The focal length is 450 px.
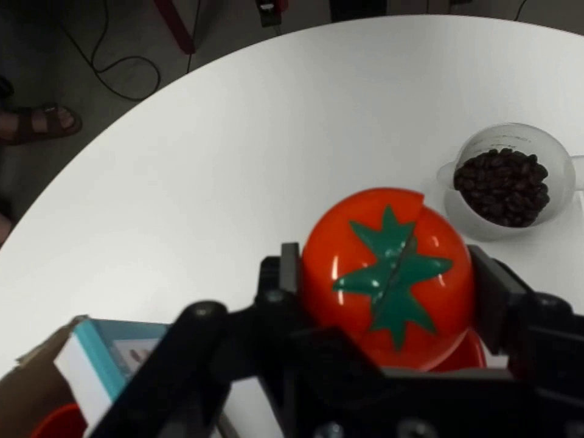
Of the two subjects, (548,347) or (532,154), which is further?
(532,154)

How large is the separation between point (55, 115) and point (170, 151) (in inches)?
42.15

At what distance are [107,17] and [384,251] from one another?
62.82 inches

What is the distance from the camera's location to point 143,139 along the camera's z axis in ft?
1.584

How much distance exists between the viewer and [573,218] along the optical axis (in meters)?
0.389

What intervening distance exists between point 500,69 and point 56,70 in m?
1.429

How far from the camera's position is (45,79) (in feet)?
4.717

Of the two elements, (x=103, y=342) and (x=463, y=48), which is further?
(x=463, y=48)

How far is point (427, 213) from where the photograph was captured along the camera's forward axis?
0.498 ft

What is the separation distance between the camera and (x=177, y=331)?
10.7 cm

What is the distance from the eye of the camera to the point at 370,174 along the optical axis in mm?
431

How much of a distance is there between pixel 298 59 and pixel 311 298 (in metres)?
0.389

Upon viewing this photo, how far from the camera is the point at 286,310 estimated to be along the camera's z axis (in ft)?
0.386

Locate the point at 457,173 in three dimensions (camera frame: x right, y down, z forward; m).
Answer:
(0.138, -0.038, 0.371)

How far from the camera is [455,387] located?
0.308ft

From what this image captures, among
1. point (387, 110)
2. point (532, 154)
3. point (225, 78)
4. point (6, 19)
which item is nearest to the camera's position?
point (532, 154)

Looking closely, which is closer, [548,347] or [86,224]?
[548,347]

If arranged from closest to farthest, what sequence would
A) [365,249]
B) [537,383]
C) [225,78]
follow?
[537,383] → [365,249] → [225,78]

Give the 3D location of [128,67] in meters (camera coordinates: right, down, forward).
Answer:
(-0.509, -0.473, 1.392)

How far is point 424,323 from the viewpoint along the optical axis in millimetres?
137

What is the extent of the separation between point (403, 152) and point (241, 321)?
13.65 inches

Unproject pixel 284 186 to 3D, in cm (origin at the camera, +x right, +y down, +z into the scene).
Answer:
(-0.8, -3.2, 44.4)

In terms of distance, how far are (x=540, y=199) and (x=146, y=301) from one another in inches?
14.23
